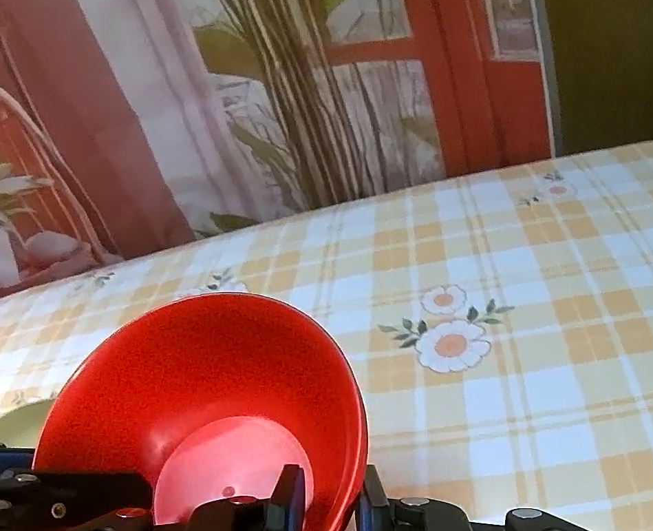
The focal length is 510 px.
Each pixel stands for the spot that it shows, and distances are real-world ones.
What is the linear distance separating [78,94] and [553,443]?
0.520 m

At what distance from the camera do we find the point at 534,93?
421 mm

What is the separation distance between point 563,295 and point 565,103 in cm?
24.2

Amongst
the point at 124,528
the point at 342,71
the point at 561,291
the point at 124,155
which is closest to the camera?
the point at 124,528

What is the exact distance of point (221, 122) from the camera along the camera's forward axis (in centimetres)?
48.5

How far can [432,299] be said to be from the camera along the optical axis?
0.303 m

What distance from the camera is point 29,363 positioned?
1.302 feet

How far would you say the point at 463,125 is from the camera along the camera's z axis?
44.6 centimetres

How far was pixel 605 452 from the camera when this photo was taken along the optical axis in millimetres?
188

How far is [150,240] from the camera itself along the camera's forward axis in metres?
0.591

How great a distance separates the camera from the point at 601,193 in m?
0.345

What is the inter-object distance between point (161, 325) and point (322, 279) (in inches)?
7.49

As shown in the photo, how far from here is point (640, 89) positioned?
42.7 cm

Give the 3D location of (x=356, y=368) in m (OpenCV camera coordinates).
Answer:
(0.016, 0.056, 0.275)

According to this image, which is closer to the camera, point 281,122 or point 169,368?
point 169,368

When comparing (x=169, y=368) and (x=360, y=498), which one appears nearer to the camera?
(x=360, y=498)

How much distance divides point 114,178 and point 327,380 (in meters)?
0.480

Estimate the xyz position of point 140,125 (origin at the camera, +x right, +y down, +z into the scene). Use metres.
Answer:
(-0.189, -0.150, 0.499)

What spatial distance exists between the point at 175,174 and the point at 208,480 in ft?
1.375

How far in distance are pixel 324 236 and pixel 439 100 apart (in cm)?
16.5

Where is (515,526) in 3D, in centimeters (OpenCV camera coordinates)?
(3.3, 4.4, 7.7)

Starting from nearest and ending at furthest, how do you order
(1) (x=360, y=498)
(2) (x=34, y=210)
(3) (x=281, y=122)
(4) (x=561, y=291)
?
(1) (x=360, y=498) → (4) (x=561, y=291) → (3) (x=281, y=122) → (2) (x=34, y=210)

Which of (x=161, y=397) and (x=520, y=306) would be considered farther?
(x=520, y=306)
